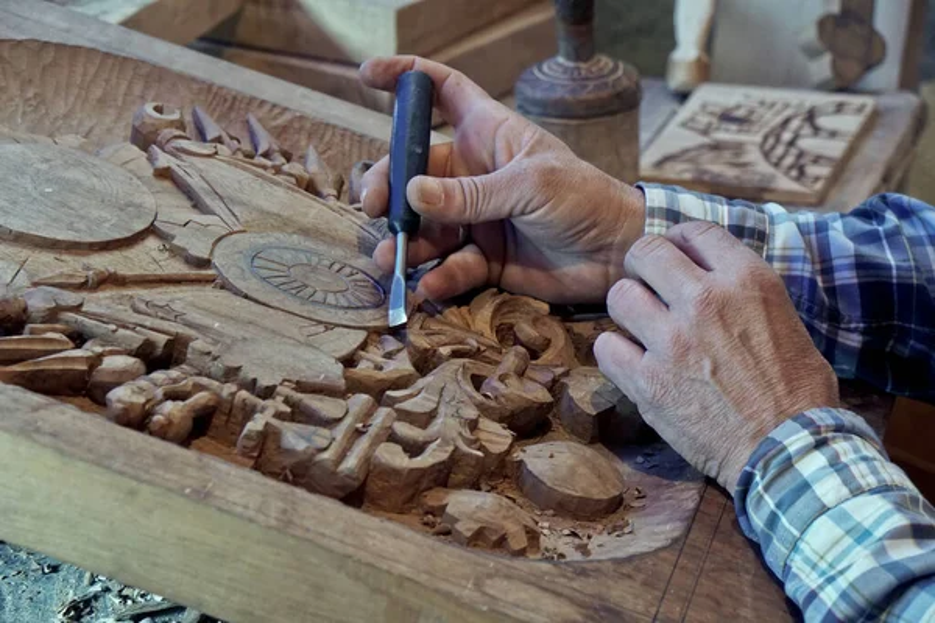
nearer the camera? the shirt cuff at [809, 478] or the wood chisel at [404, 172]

shirt cuff

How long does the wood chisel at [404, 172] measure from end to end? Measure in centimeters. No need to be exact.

13

